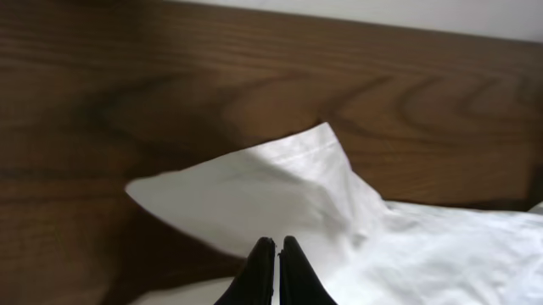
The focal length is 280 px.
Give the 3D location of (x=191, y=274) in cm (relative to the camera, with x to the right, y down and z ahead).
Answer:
(-5.9, 8.7, 19.6)

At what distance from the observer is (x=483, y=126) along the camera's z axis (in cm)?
35.8

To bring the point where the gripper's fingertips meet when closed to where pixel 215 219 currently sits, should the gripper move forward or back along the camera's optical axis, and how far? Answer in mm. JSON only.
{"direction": "forward", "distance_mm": 115}

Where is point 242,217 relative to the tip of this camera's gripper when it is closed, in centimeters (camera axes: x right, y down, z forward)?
(-2.4, 1.7, 12.3)

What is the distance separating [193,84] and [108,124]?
0.233 feet

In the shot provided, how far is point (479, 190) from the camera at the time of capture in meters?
0.329

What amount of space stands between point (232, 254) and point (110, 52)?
179 millimetres

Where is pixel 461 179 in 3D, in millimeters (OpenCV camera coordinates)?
(220, 30, 321)

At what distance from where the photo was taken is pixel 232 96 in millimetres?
237

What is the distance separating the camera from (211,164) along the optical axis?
0.715 ft

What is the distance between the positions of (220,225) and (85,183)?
97 mm

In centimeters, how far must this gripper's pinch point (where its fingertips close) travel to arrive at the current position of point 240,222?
12.6

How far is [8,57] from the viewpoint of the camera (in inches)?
7.22

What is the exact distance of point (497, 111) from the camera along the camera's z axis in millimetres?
378

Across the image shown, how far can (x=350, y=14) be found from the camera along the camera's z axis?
0.298m

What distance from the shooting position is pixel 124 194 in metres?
0.191

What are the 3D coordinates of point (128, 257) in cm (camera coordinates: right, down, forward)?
(-9.8, 7.0, 18.4)

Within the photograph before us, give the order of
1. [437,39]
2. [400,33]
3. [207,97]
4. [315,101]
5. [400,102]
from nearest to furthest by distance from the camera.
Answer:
[207,97]
[315,101]
[400,102]
[400,33]
[437,39]

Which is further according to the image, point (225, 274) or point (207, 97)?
point (207, 97)

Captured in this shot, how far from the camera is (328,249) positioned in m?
0.239

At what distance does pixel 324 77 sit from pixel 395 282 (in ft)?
0.684

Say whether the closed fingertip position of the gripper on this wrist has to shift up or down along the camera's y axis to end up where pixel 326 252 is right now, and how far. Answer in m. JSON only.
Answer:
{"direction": "down", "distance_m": 0.053}

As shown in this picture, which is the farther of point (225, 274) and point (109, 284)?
point (225, 274)

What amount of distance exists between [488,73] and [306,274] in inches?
18.18

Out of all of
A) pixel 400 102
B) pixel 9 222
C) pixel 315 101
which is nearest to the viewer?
pixel 9 222

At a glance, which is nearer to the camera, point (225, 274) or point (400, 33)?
point (225, 274)

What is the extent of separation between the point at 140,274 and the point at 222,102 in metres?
0.141
